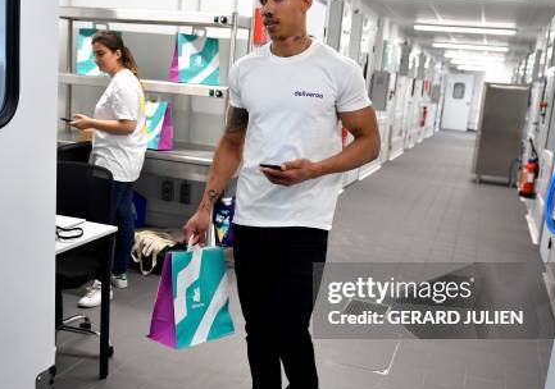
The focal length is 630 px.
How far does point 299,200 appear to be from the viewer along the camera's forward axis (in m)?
2.04

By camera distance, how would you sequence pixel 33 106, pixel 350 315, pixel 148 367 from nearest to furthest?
pixel 33 106
pixel 148 367
pixel 350 315

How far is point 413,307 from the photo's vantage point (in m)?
4.09

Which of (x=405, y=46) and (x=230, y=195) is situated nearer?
(x=230, y=195)

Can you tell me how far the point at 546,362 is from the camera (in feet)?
11.2

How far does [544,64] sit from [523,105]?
1.23m

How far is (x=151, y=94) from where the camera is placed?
5.19 metres

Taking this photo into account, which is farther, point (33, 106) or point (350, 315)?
point (350, 315)

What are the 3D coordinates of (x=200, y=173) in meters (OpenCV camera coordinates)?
(-0.55, -0.15, 4.46)

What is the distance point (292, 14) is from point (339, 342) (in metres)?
2.01

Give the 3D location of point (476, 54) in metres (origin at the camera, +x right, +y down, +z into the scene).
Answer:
(5.42, -3.84, 17.72)

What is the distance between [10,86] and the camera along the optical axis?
1.79 meters

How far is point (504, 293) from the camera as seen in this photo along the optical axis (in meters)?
4.53

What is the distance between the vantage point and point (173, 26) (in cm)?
508

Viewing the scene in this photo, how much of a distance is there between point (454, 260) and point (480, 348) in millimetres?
1843

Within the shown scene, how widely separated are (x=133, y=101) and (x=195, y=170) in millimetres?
976

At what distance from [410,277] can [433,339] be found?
115 centimetres

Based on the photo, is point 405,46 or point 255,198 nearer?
point 255,198

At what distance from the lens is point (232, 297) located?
402 cm

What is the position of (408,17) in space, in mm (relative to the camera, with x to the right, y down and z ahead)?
(2154, -2934, 10659)

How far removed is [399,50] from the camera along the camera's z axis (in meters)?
11.7

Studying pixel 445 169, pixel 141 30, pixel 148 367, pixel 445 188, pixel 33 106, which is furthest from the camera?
pixel 445 169

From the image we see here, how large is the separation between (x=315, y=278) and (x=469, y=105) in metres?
25.4
